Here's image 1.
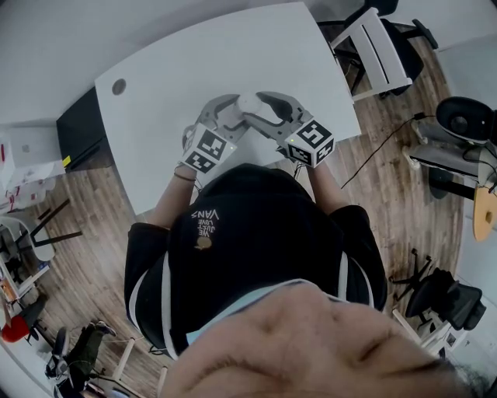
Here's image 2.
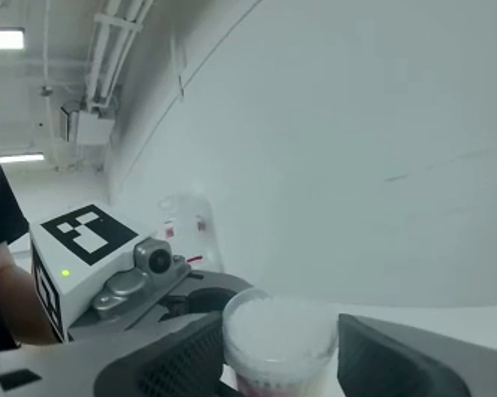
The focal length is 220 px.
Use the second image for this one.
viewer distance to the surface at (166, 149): 195 cm
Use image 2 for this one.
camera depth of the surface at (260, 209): 112 cm
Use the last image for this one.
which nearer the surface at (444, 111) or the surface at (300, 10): the surface at (444, 111)
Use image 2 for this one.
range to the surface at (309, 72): 82 cm
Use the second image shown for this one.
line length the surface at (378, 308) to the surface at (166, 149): 195 cm
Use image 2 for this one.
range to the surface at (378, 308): 45 cm
